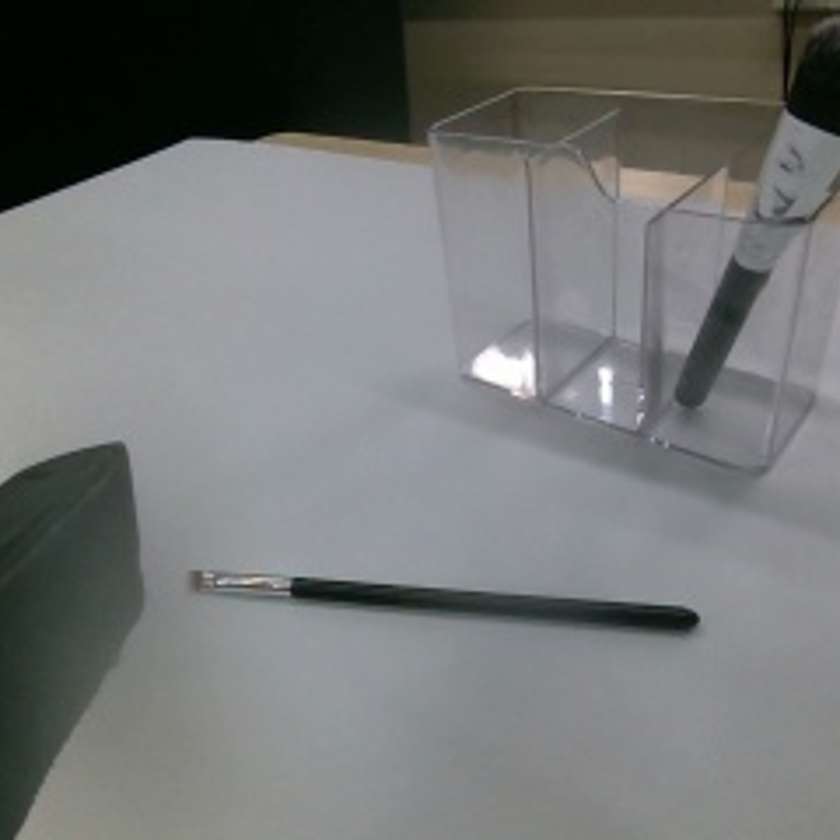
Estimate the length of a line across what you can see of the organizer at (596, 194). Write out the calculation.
True size ≈ 13.1 cm
Edge pixels: (442, 216), (835, 302)
Size in pixels = √((835 - 442)² + (302 - 216)²) = 402 px
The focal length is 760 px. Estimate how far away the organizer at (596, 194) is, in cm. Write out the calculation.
Distance from the camera = focal length × true size / size in pixels = 760 × 13.1 / 402 = 24.8 cm
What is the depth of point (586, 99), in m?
0.275
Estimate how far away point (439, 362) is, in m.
0.326
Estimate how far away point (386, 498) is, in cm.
25.7
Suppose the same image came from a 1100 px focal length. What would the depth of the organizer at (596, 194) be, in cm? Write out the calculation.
Distance from the camera = focal length × true size / size in pixels = 1100 × 13.1 / 402 = 35.8 cm
